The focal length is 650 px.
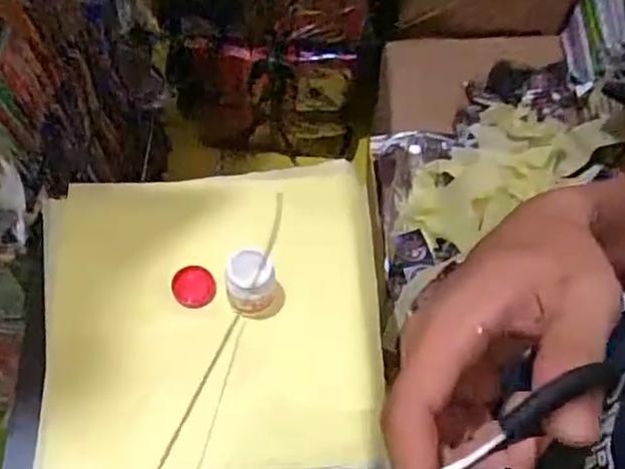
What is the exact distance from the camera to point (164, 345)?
0.783 m

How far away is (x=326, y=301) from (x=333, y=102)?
833 mm

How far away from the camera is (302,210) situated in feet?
2.892

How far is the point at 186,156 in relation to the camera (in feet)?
5.488

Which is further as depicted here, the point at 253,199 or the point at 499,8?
the point at 499,8

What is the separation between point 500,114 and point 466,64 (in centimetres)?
37.8

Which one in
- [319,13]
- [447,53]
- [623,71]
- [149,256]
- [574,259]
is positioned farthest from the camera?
[447,53]

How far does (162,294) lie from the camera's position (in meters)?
0.804

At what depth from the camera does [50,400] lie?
0.724 m

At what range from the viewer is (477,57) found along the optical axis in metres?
1.556

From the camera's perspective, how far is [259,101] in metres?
1.563

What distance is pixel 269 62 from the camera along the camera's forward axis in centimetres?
146.3

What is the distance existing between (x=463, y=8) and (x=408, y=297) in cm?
67.7

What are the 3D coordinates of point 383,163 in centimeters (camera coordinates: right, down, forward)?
(14.0, -14.1, 130.6)

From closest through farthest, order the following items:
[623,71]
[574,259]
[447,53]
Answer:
[574,259] < [623,71] < [447,53]

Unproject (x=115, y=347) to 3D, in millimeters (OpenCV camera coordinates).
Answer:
(-237, 136, 770)

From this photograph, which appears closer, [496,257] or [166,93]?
[496,257]

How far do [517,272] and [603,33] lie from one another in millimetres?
1358

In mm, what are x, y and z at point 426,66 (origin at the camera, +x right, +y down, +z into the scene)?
(266, -394, 1548)

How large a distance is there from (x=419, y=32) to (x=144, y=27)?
602mm

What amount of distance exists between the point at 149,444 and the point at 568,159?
0.921 meters

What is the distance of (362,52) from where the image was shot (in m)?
1.484

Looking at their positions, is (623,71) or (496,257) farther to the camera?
(623,71)
